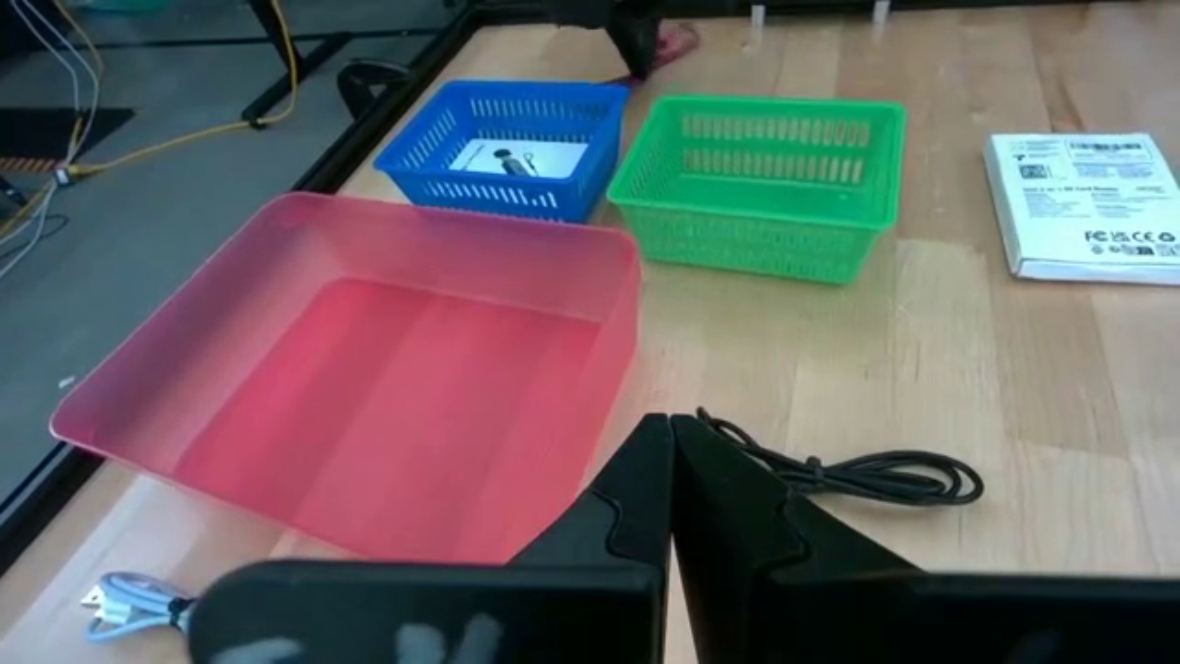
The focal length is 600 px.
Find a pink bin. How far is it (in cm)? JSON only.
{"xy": [362, 384], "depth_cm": 35.8}
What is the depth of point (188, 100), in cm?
287.3
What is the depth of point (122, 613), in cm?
27.5
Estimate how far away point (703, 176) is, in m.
0.422
